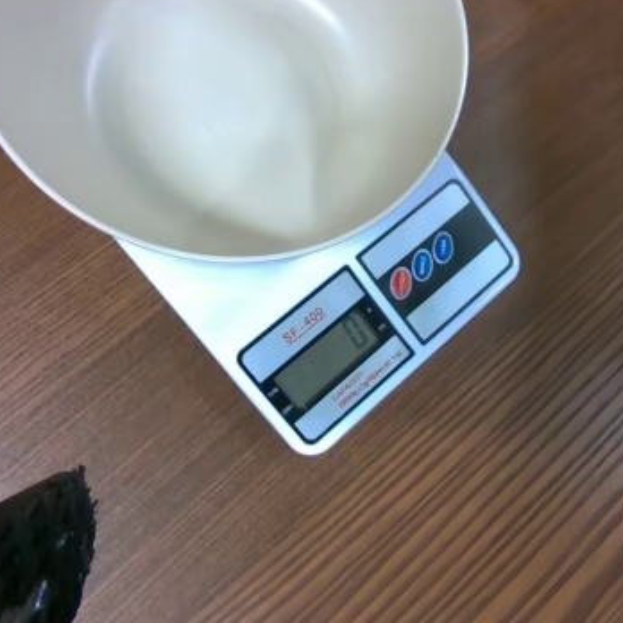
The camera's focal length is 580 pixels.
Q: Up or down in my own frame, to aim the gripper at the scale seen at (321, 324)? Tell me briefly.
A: Move the gripper down.
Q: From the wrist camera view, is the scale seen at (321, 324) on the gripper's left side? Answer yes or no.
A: Yes.
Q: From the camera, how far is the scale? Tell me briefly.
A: It's 0.271 meters away.
